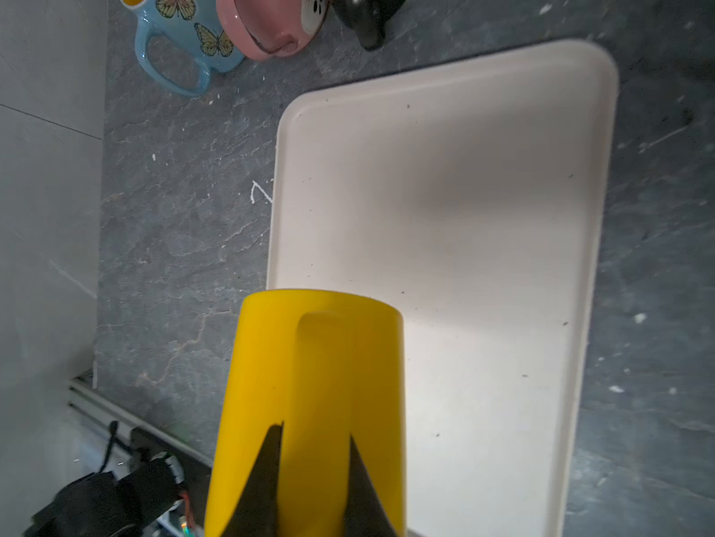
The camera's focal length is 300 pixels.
The distance between the lens and the spot at (290, 33) is 11 inches.
The camera sees the spot at (422, 411) at a depth of 11 inches.
Of the spot at (381, 462) and the spot at (576, 102), the one nearer the lens is the spot at (381, 462).
